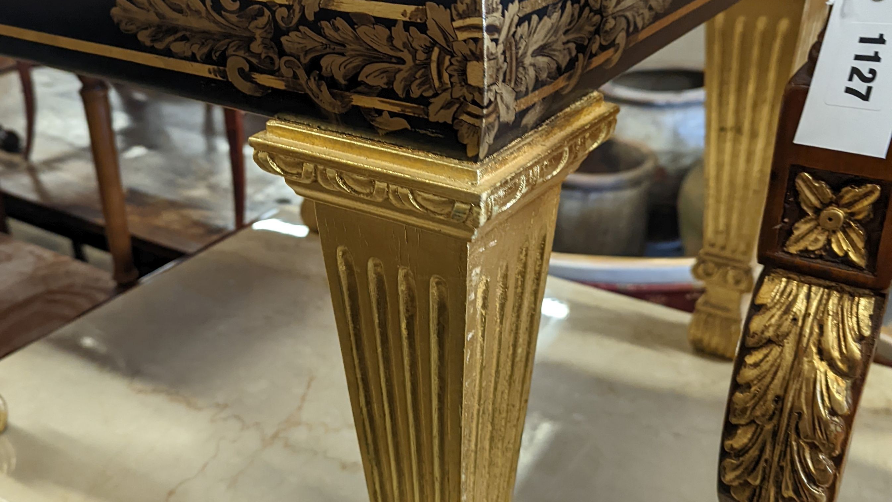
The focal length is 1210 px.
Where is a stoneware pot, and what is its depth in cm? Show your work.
Location: (663, 120)
Opposite edges: (650, 68), (673, 205)
Size in pixels = sqrt((673 - 650)**2 + (205 - 68)**2) = 139 px
Actual size ~ 28.0 cm
Depth = focal length * actual size / size in pixels = 1210 * 28.0 / 139 = 243.7 cm
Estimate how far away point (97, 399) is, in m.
1.394
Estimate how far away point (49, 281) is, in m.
1.869
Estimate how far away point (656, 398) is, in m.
1.389
